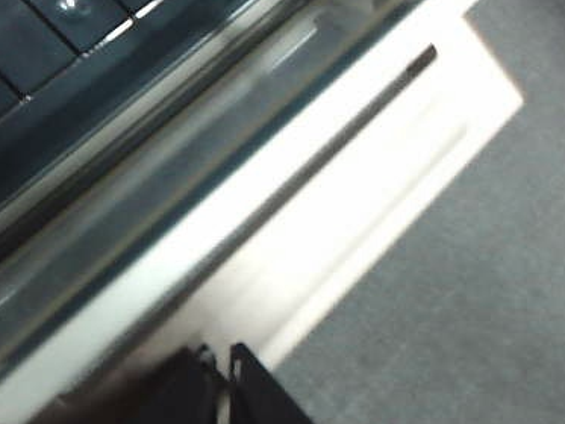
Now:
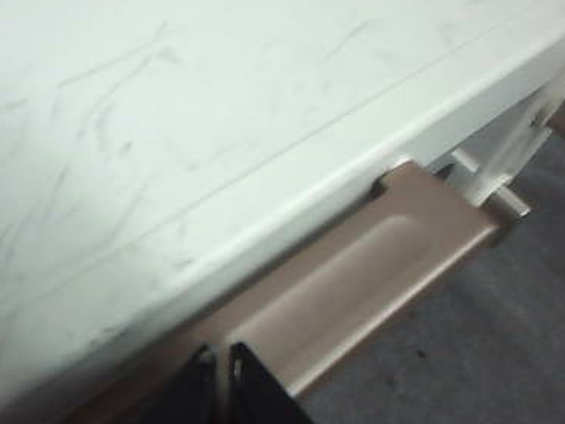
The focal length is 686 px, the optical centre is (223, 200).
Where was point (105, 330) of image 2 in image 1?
out of view
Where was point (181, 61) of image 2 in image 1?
out of view
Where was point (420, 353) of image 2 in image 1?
hidden
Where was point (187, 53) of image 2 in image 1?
out of view
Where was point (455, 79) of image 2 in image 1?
out of view
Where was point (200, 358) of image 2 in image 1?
on the gripper
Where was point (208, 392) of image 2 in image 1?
on the gripper
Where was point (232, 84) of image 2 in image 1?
out of view
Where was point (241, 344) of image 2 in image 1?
on the gripper
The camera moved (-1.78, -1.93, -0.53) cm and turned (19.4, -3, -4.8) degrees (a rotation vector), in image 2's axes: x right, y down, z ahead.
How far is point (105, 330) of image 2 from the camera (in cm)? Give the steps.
In image 1: out of view, so can't triangulate
Depth by eye ≈ 12.2 cm
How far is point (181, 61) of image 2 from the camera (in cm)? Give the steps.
In image 1: out of view, so can't triangulate
Depth by eye ≈ 16.3 cm
